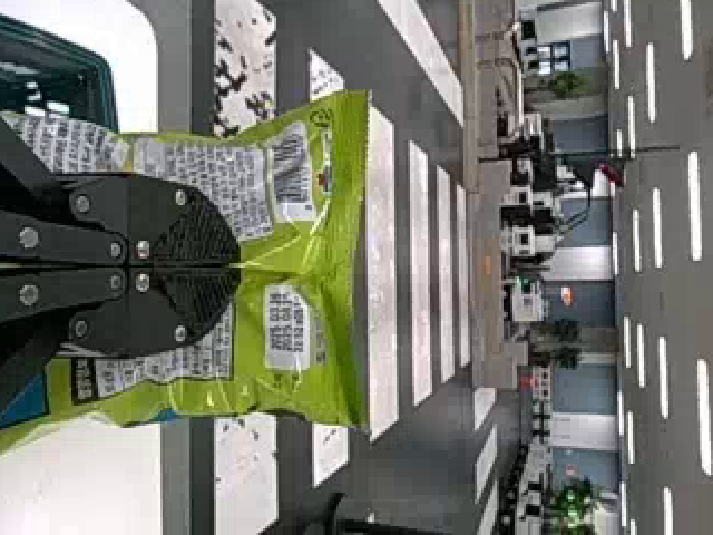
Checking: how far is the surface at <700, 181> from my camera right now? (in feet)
16.7 ft
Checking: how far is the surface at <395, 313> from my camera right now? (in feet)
12.0 ft
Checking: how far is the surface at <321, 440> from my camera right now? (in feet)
8.3 ft
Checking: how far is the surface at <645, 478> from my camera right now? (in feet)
28.9 ft
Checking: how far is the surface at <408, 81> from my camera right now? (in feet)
13.6 ft
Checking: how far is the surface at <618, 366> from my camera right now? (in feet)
41.5 ft
